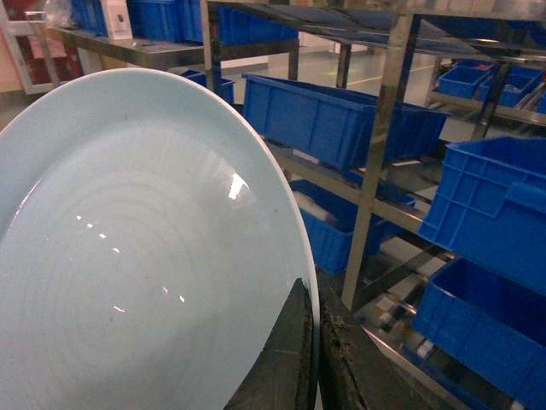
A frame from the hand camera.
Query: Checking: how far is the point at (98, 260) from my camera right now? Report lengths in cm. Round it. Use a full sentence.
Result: The point at (98, 260) has a depth from the camera of 14 cm.
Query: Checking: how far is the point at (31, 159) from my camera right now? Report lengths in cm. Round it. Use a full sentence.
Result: The point at (31, 159) has a depth from the camera of 15 cm.
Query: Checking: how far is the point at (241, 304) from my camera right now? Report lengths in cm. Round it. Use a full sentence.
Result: The point at (241, 304) has a depth from the camera of 11 cm.
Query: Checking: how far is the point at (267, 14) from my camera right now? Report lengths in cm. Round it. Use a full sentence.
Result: The point at (267, 14) has a depth from the camera of 109 cm.
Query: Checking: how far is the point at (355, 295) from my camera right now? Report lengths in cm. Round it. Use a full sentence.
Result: The point at (355, 295) has a depth from the camera of 99 cm.
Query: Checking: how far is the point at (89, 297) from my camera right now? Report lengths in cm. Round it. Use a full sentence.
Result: The point at (89, 297) has a depth from the camera of 14 cm.
